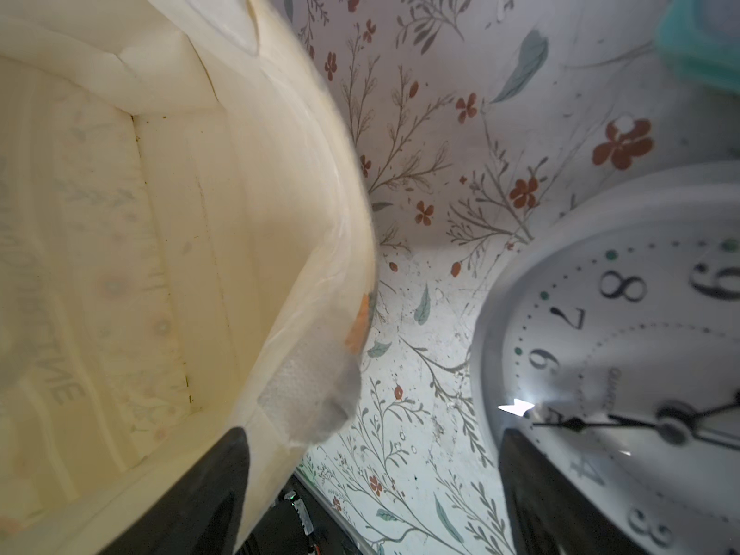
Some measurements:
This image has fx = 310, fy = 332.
[request] Calculate the distance from the spot at pixel x=635, y=157 to the spot at pixel x=380, y=156.
a: 28.5cm
b: 130.4cm
c: 60.9cm
d: 13.3cm
[reply] d: 13.3cm
[request] Tell me the distance from the viewpoint to the spot at pixel x=154, y=88.
a: 39.1cm
b: 22.8cm
[reply] b: 22.8cm
[request] How far is the spot at pixel x=454, y=389 from where the picture was taken?
a: 18.2cm
b: 10.5cm
[reply] a: 18.2cm
[request] Relative to the camera, is the spot at pixel x=355, y=474 nearer than the spot at pixel x=654, y=56?
a: No
b: Yes
[reply] a: No
[request] Camera-to-spot at pixel x=200, y=496 range?
a: 3.9cm
b: 2.1cm
c: 1.2cm
d: 7.2cm
[reply] d: 7.2cm
[request] Taking depth into account, what's the distance between the spot at pixel x=454, y=389 and the spot at pixel x=355, y=474?
a: 16.1cm
b: 53.3cm
c: 29.3cm
[reply] a: 16.1cm
